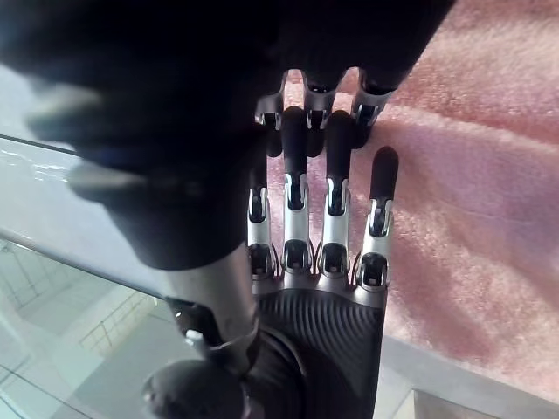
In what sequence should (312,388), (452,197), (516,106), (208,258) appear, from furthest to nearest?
(452,197)
(516,106)
(312,388)
(208,258)

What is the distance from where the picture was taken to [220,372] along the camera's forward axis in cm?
7.3

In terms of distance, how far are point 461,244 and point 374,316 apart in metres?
0.085

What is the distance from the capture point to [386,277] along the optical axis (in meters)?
0.130

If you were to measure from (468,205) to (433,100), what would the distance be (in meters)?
0.062

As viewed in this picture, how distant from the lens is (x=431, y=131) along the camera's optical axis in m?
0.145

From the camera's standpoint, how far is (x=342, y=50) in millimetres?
63

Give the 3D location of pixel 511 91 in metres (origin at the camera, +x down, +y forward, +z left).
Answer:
(-0.062, 0.126, -0.116)

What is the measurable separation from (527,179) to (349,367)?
0.430 ft

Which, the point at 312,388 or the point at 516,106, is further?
the point at 516,106

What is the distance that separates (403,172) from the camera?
6.22 inches

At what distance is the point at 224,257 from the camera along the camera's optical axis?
0.066m

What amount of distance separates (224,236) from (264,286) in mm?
77

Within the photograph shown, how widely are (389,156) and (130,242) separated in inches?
5.47

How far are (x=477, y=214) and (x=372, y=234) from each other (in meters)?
0.064

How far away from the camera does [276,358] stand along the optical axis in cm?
10.3

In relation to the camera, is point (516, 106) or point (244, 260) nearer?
point (244, 260)

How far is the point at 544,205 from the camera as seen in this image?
13.4 cm

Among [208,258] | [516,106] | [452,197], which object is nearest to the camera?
[208,258]

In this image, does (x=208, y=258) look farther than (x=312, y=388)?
No

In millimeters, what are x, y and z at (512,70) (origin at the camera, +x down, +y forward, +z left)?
(-69, 122, -113)

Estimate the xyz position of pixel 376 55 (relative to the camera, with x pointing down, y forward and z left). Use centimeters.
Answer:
(-4.1, 6.6, -2.6)

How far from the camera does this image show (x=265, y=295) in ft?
0.425
